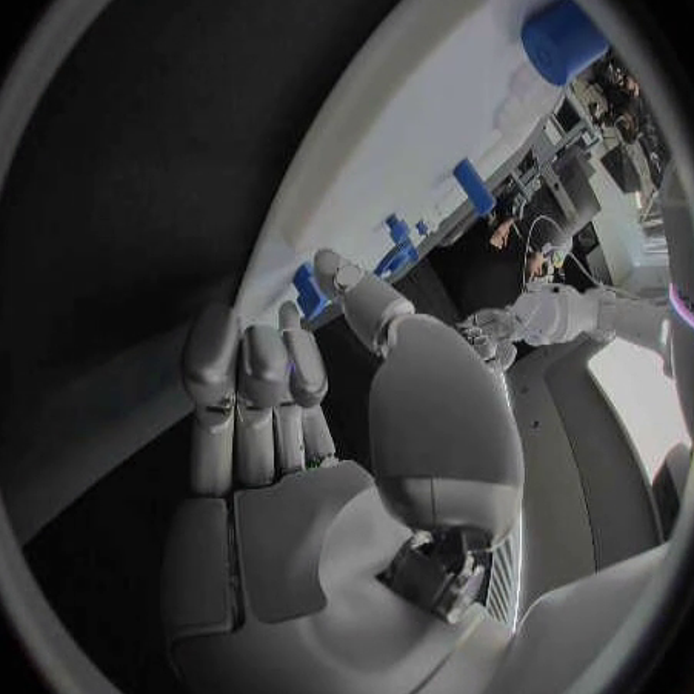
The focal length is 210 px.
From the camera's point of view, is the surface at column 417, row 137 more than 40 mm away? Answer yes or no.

Yes.

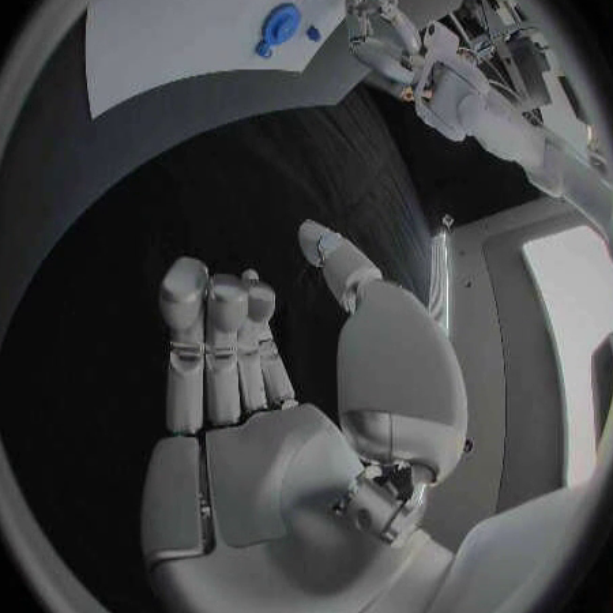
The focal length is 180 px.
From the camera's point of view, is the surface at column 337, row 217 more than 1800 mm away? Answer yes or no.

No.

